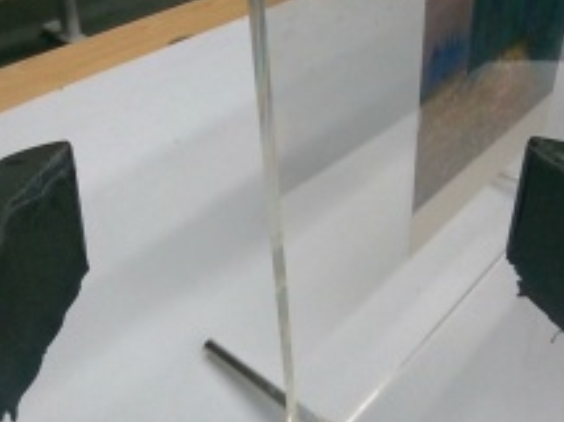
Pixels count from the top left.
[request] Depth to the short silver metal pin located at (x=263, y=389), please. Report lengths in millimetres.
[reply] About 249 millimetres
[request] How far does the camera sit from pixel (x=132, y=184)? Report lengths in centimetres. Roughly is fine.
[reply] About 35 centimetres
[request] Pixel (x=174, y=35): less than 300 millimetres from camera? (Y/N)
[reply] N
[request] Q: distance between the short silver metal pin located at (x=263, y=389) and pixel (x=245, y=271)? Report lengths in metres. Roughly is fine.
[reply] About 0.07 metres
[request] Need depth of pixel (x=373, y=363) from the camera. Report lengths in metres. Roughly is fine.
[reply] About 0.27 metres
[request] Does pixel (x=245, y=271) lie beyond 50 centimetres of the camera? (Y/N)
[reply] N
